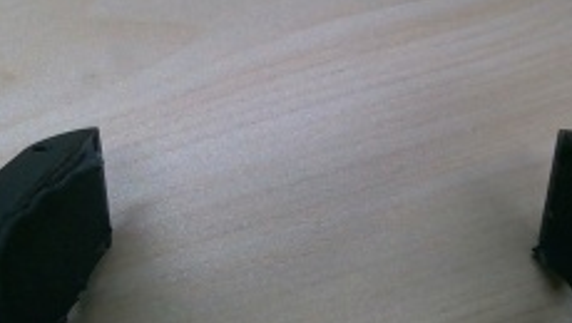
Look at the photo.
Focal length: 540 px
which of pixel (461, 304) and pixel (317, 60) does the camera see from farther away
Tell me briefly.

Ranking pixel (461, 304) and pixel (317, 60) by depth, the farther comes out as pixel (317, 60).

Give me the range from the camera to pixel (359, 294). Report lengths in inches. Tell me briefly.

Pixel (359, 294) is at a depth of 4 inches.

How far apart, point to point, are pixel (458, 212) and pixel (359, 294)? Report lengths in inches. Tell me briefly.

The distance from pixel (458, 212) to pixel (359, 294) is 1 inch.

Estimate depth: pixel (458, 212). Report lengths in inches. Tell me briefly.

The camera is separated from pixel (458, 212) by 4 inches.

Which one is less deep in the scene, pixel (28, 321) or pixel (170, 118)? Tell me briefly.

Of pixel (28, 321) and pixel (170, 118), the camera is closer to pixel (28, 321).

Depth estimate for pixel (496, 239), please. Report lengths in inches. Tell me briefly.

From the viewpoint of this photo, pixel (496, 239) is 4 inches away.

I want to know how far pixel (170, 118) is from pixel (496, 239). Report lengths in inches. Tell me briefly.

Measured point to point, pixel (170, 118) and pixel (496, 239) are 3 inches apart.

